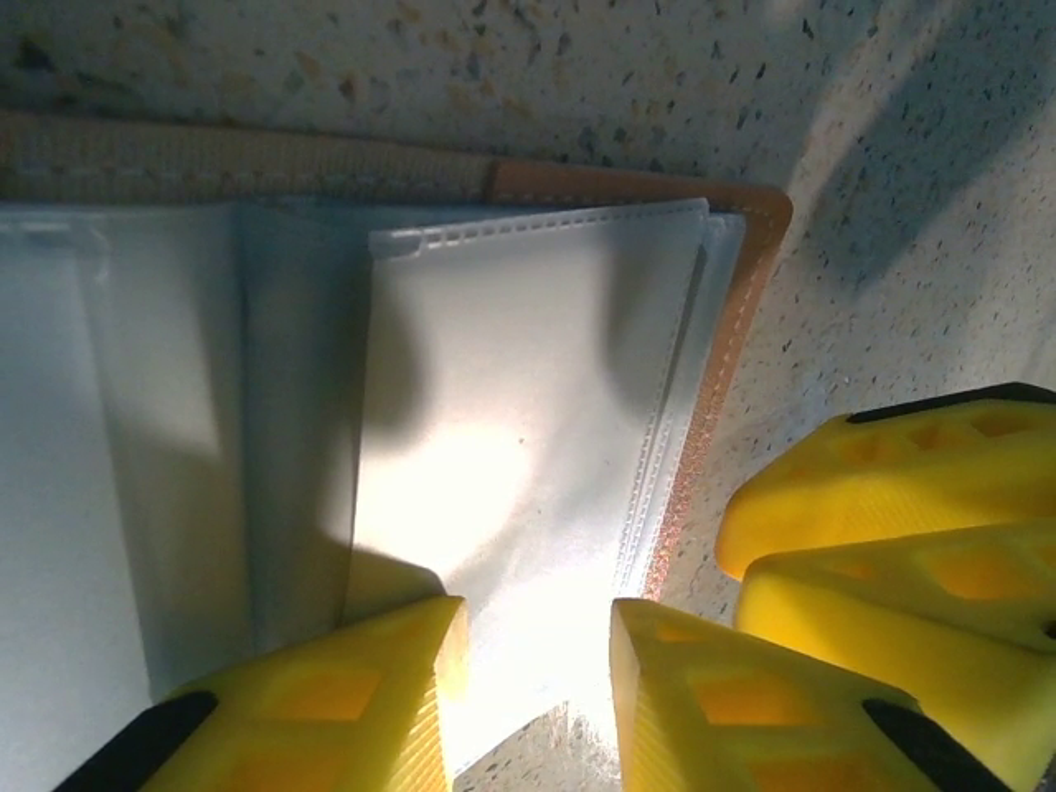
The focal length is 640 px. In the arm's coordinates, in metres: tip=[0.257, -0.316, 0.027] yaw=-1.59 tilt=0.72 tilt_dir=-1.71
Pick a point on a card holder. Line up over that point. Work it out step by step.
Card holder: pixel (495, 479)
Where the gripper would land: (493, 589)
Error right in the picture ≈ 0.001 m
Error up in the picture ≈ 0.022 m
Picture right, in the arm's axes = (cos(yaw), sin(yaw)) = (cos(-1.59), sin(-1.59)) = (-0.019, -1.000)
Picture up, in the arm's axes = (-sin(yaw), cos(yaw)) = (1.000, -0.019)
Move = error right × picture right + error up × picture up = 0.001 × (-0.019, -1.000) + 0.022 × (1.000, -0.019) = (0.022, -0.001) m
Goal = tip + move = (0.257, -0.316) + (0.022, -0.001) = (0.279, -0.317) m
Length of the move = √(0.022² + (-0.001)²) = 0.022 m
Lined up before the move (within 0.02 m)? 0.022 ≥ 0.02, so no
